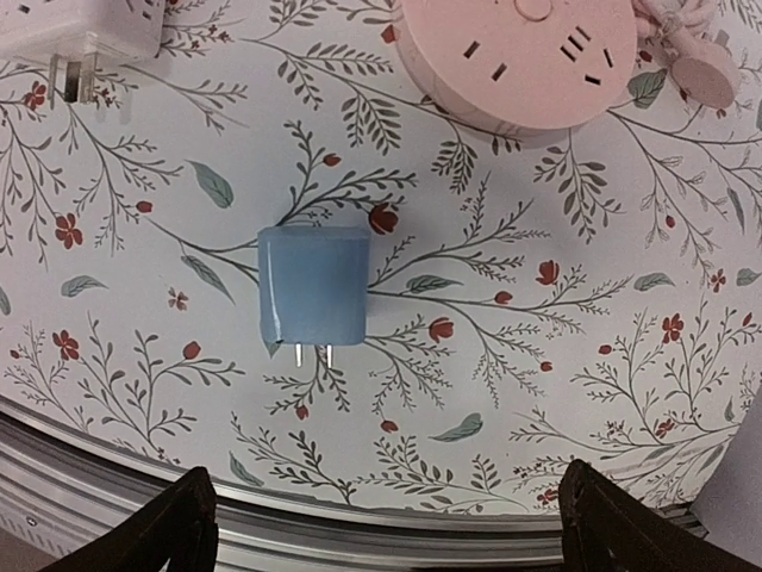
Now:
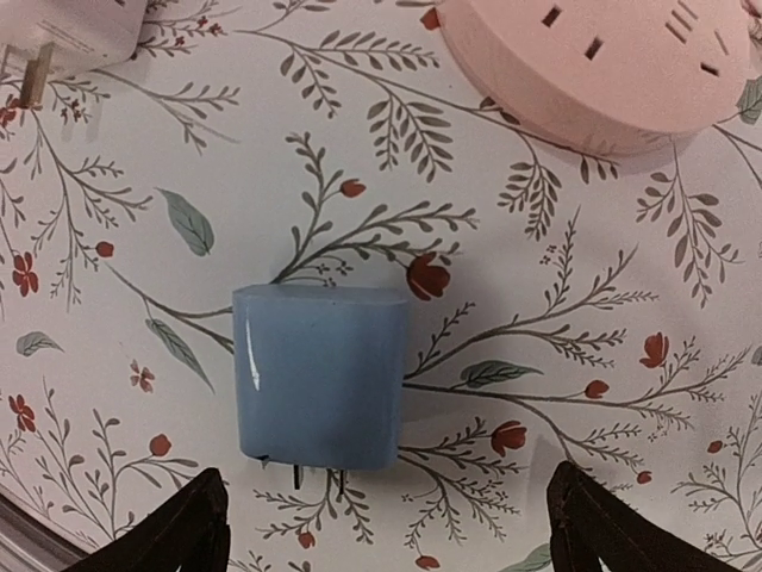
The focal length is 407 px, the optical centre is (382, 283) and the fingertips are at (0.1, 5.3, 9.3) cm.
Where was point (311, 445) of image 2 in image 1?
[310, 332]
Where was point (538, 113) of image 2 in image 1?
[461, 112]
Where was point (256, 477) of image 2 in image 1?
[265, 365]
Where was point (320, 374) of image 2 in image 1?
[316, 284]
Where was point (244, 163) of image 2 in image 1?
[254, 142]
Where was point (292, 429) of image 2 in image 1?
[298, 321]
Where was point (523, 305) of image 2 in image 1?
[448, 238]
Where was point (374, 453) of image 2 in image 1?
[352, 335]
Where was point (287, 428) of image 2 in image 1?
[295, 321]
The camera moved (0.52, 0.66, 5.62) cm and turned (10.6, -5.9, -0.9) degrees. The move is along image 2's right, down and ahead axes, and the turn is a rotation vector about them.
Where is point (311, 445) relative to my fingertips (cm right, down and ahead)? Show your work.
In image 1: (310, 332)
Lens distortion: too large to triangulate
Depth ≈ 9.1 cm
Right of the camera ≈ -1.7 cm
Down from the camera ≈ 3.8 cm
From the fingertips = (right, down, depth) - fingertips = (-1.7, 3.8, 9.1) - (0.1, 5.3, 9.3) = (-1.8, -1.5, -0.2) cm
Would closing now pinch that exact spot? maybe
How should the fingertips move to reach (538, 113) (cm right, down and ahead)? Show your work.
In image 1: (461, 112)
Lens distortion: large, but it mostly cancels out here
Without the rotation = (461, 112) rotated by (-10.6, 5.9, 0.9) degrees = (502, 194)
Shift in y = 194 - 113 = 81 px
Pixels from centre = 194 - 283 = -89 px
Depth = (focal length × move down - pixels from centre × move ahead) / shift = (407 × 0.66 - (-89) × 5.62) / 81 = (268.62 - (-500.18)) / 81 = 768.8 / 81 = 9.5 cm
Right of the camera ≈ 4.1 cm
Down from the camera ≈ -4.5 cm
From the fingertips = (right, down, depth) - fingertips = (4.1, -4.5, 9.5) - (0.1, 5.3, 9.3) = (4.0, -9.8, 0.2) cm
Would closing now pinch that exact spot? no
